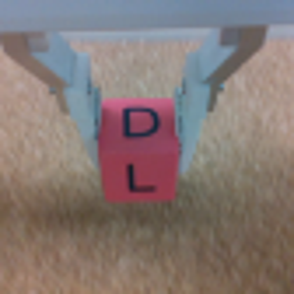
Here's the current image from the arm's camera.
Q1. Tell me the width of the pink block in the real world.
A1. 3.5 cm

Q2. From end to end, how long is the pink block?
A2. 5.3 cm

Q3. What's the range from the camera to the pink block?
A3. 16.5 cm

